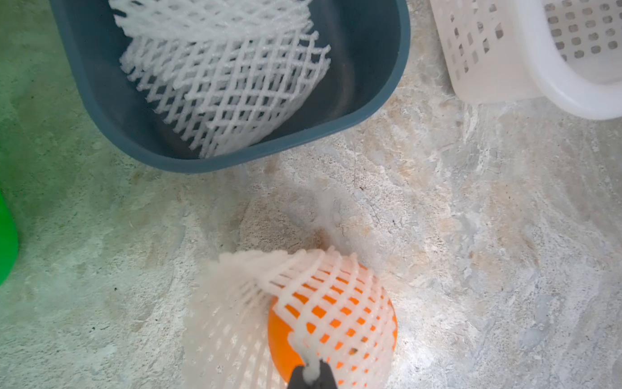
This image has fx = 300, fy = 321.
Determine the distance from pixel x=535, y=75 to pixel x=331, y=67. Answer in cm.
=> 12.6 centimetres.
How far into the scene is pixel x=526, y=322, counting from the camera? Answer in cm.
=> 22.7 centimetres.
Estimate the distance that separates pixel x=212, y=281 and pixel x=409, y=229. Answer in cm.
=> 14.0 centimetres.
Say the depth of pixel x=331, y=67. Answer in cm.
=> 21.4 centimetres.
